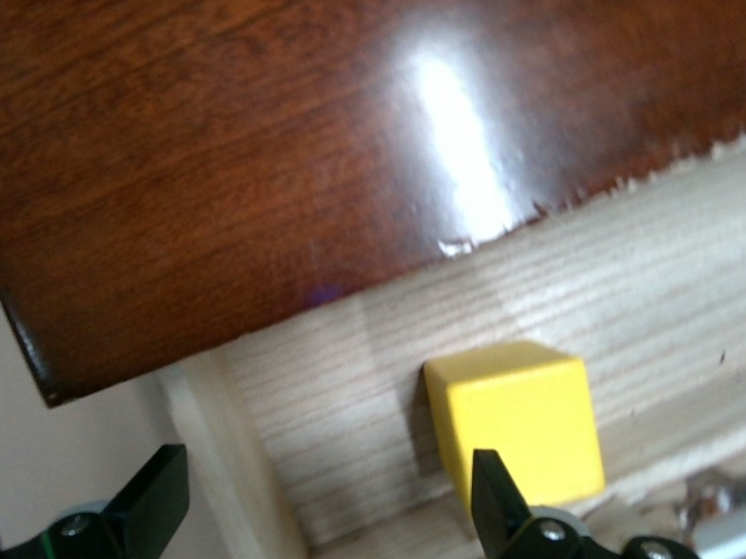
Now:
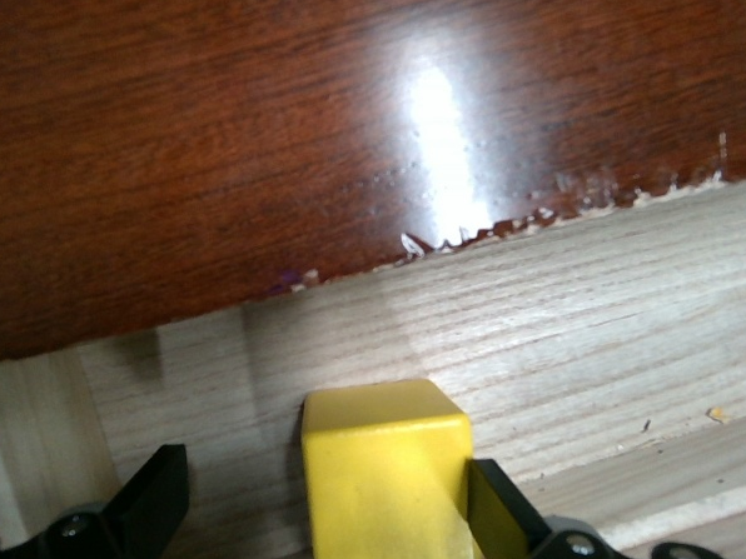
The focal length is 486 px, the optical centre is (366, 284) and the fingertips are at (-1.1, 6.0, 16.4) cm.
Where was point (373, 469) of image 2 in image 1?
[508, 409]
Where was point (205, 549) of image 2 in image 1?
[348, 505]
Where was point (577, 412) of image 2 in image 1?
[658, 351]
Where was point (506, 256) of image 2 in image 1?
[577, 222]
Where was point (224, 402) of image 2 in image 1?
[349, 376]
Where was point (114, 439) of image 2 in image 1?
[260, 419]
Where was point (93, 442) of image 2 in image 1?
[246, 422]
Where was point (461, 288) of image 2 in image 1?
[542, 253]
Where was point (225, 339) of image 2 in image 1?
[344, 322]
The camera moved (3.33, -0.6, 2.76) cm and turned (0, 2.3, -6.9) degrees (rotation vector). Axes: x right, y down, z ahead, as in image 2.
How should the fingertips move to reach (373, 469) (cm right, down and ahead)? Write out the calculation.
In image 1: (508, 409)
Lens distortion: small
Corrected for the turn = (508, 409) rotated by (0, -2.3, 6.9) degrees = (471, 423)
Parallax in x = 471 − 373 = 98 px
Pixels from centre = 471 − 366 = 105 px
Depth = (focal length × move right − pixels from centre × move ahead) ÷ parallax = (486 × 3.33 − 105 × 2.76) ÷ 98 = (1618.38 − 289.8) ÷ 98 = 1328.58 ÷ 98 = 13.6 cm
Right of the camera = (x − centre x) × depth ÷ focal length = (373 − 366) × 13.6 ÷ 486 = 0.2 cm
Down from the camera = (y − centre y) × depth ÷ focal length = (469 − 284) × 13.6 ÷ 486 = 5.2 cm
Offset = (right, down, depth) − fingertips = (0.2, 5.2, 13.6) − (-1.1, 6.0, 16.4) = (1.3, -0.8, -2.8) cm
Is that point where the fingertips would close? maybe
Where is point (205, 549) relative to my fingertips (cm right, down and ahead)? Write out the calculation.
In image 1: (348, 505)
Lens distortion: small
Corrected for the turn = (348, 505) rotated by (0, -2.3, 6.9) degrees = (302, 501)
Parallax in x = 302 − 205 = 97 px
Pixels from centre = 302 − 366 = -64 px
Depth = (focal length × move right − pixels from centre × move ahead) ÷ parallax = (486 × 3.33 − (-64) × 2.76) ÷ 97 = (1618.38 − (-176.64)) ÷ 97 = 1795.02 ÷ 97 = 18.5 cm
Right of the camera ≈ -6.2 cm
Down from the camera ≈ 10.2 cm
Offset = (right, down, depth) − fingertips = (-6.2, 10.2, 18.5) − (-1.1, 6.0, 16.4) = (-5.1, 4.2, 2.1) cm
Is that point where the fingertips would close? no
